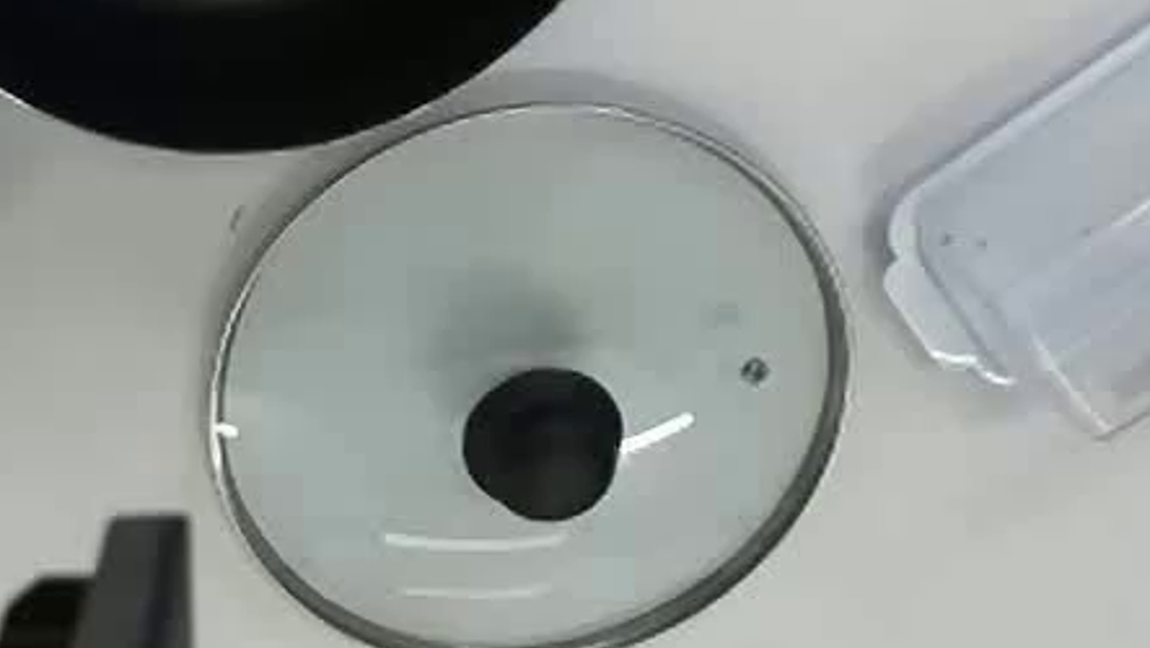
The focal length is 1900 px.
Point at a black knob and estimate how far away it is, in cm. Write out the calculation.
Position in the image: (545, 418)
Edge pixels: (493, 495), (602, 387)
Size in the image = √((602 − 493)² + (495 − 387)²) = 153 px
True size ≈ 5.6 cm
Depth = focal length × true size ÷ size in the image = 1900 × 5.6 ÷ 153 = 69.5 cm
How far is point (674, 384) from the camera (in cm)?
73.2
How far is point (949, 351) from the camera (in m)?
0.73
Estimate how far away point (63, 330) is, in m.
0.71
